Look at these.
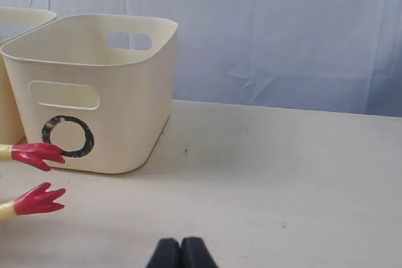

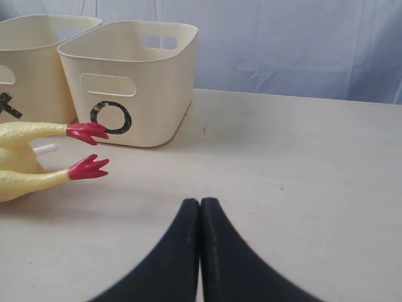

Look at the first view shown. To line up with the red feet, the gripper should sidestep left.
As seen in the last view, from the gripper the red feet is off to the left.
